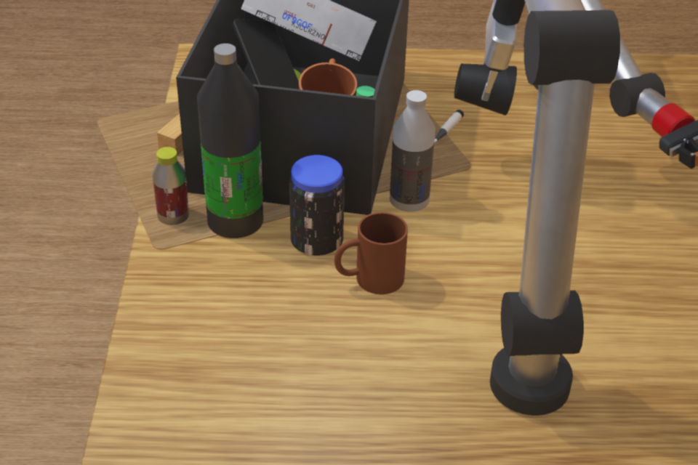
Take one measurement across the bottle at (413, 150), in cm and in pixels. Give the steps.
Physical size ≈ 6.2 cm
Edges: (392, 149), (433, 152)
Size in pixels = sqrt((433 - 392)^2 + (152 - 149)^2) = 41 px
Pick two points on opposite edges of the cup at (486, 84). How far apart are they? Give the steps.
Physical size ≈ 9.2 cm
Edges: (456, 77), (513, 91)
Size in pixels = sqrt((513 - 456)^2 + (91 - 77)^2) = 59 px
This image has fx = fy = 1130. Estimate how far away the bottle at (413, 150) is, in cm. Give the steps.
Depth = focal length * physical size / size in pixels = 1130 * 6.2 / 41 = 170.9 cm
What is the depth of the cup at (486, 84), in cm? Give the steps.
Depth = focal length * physical size / size in pixels = 1130 * 9.2 / 59 = 176.2 cm
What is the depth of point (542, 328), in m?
1.40
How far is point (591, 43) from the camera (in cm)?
122.0
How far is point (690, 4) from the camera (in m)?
3.63
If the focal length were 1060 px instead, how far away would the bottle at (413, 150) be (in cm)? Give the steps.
Depth = focal length * physical size / size in pixels = 1060 * 6.2 / 41 = 160.3 cm
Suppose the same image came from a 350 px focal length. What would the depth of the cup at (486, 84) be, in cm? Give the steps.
Depth = focal length * physical size / size in pixels = 350 * 9.2 / 59 = 54.6 cm
